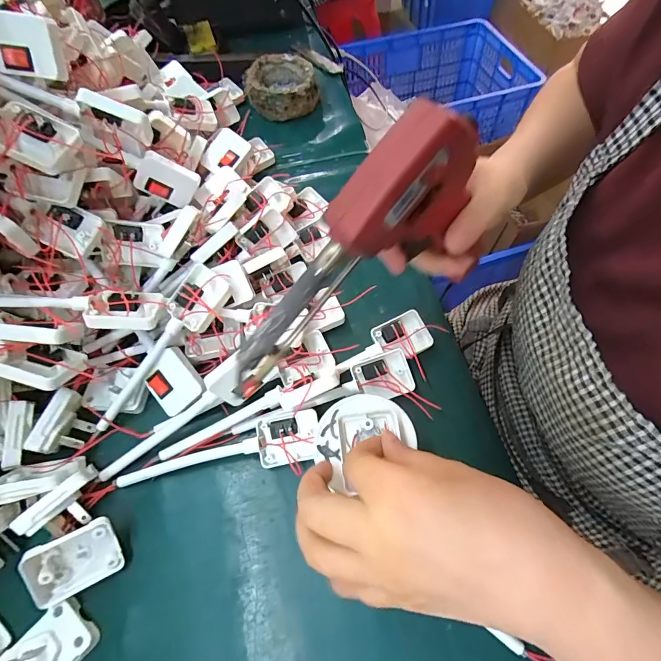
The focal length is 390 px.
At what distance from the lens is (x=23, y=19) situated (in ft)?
0.926

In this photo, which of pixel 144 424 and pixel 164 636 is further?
pixel 144 424

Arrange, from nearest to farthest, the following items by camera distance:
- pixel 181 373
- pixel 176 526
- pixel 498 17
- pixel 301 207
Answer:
pixel 176 526
pixel 181 373
pixel 301 207
pixel 498 17

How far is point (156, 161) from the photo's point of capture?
35.1cm

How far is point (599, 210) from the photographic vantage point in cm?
22.1

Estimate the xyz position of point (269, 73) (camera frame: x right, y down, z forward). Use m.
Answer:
(-0.079, -0.347, 0.529)

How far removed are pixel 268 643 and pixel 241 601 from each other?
1.22 inches

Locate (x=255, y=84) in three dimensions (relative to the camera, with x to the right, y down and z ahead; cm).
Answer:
(-8.9, -30.4, 48.7)

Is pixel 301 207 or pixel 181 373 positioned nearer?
pixel 181 373

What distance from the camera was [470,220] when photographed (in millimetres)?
227

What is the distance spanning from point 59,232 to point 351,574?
32.3 cm

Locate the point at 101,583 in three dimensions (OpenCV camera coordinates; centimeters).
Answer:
(-15.3, 17.1, 28.7)

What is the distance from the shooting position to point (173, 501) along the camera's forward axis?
309mm

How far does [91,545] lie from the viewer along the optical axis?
287mm

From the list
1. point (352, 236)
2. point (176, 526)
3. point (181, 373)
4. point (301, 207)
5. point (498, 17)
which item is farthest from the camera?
point (498, 17)

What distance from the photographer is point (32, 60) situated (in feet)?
1.011

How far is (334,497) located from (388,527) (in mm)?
31

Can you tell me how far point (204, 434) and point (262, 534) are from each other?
3.41 inches

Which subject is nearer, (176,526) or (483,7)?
(176,526)

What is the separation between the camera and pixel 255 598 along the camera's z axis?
276 millimetres

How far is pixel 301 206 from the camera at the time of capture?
40.8cm

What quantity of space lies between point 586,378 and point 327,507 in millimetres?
149

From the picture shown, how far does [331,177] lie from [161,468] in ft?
1.129
